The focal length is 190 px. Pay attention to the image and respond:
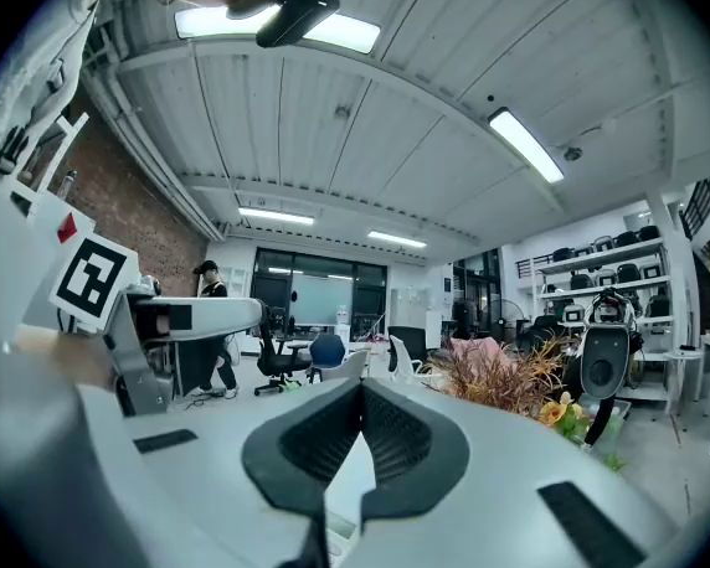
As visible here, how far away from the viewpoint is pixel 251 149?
180.3cm

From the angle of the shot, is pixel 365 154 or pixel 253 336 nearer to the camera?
pixel 365 154

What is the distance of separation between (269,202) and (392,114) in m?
2.393

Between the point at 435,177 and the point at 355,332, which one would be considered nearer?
the point at 435,177

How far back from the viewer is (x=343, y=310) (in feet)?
13.940

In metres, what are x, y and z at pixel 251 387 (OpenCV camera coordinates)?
(-1.396, 1.375, 2.170)

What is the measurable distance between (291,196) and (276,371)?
91.04 inches

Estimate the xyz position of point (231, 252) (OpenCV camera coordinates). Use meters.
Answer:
(-2.731, -0.703, 3.766)

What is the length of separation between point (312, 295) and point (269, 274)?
1.073 meters

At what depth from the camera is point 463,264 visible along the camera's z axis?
484.4 centimetres

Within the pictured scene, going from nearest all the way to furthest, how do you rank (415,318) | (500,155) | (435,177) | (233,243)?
(500,155) < (435,177) < (233,243) < (415,318)

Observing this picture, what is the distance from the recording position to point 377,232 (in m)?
3.154

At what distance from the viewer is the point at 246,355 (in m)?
3.627

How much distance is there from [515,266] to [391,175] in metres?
5.319

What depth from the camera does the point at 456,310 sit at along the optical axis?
4.931 m

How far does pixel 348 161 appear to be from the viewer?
2.035 meters

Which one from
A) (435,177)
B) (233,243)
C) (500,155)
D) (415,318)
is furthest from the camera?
(415,318)

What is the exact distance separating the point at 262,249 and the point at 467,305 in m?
5.448

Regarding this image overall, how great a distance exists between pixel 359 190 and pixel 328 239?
6.551 feet

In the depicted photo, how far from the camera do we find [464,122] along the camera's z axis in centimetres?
112.2

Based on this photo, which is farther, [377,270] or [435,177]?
[377,270]

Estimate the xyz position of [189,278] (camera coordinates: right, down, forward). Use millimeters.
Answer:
(-3258, -120, 3061)

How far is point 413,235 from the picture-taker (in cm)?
381.3
